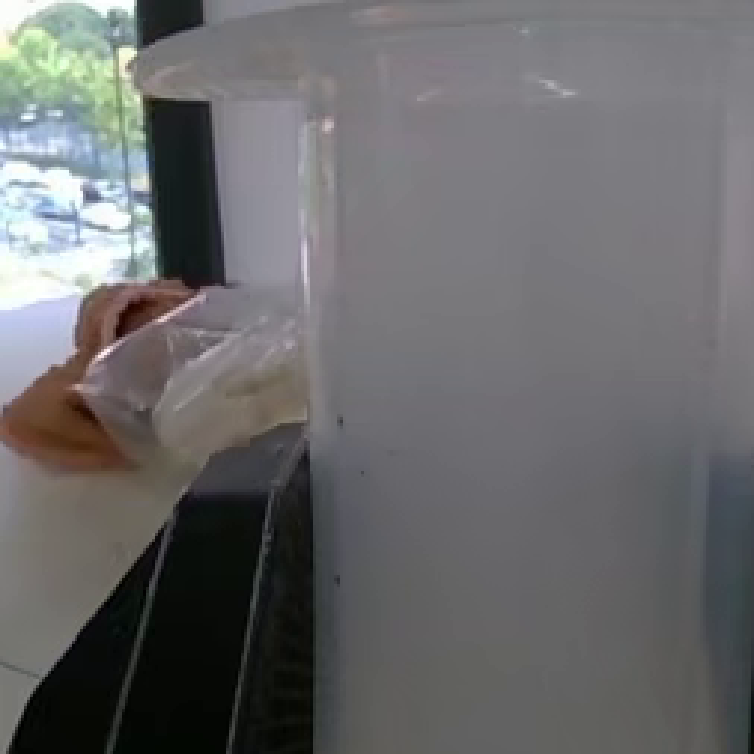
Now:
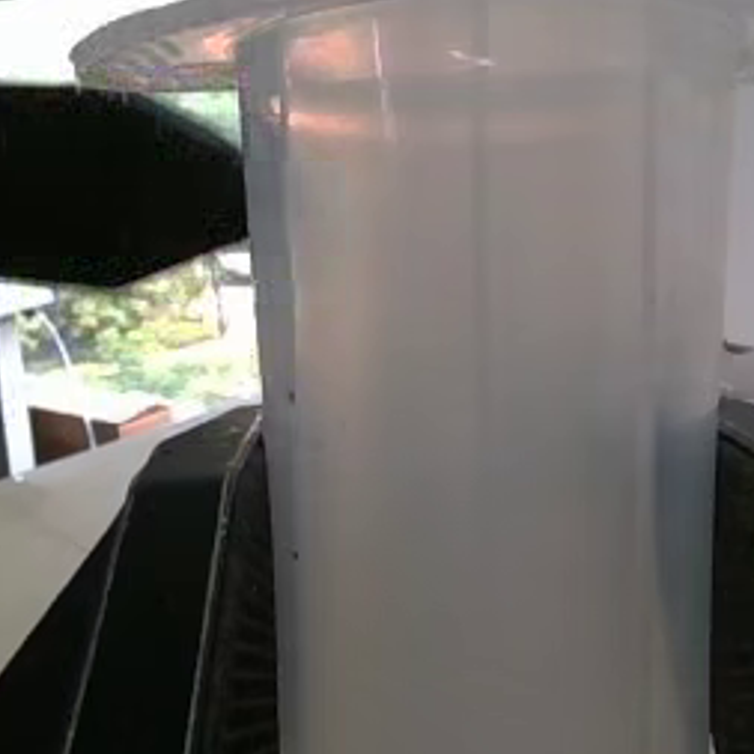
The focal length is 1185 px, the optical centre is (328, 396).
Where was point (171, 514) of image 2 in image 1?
on the gripper
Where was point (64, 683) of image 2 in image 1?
on the gripper
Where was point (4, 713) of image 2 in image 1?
on the gripper
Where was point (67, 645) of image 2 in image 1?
on the gripper
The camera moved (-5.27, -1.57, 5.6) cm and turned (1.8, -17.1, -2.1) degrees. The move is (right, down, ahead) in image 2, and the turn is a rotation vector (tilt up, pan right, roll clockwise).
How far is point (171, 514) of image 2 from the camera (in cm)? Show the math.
Same point in image 1: it moves with the camera, so can't triangulate
Depth by eye ~ 7.7 cm
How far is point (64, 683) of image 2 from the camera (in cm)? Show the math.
Same point in image 1: it moves with the camera, so can't triangulate
Depth by eye ~ 6.4 cm
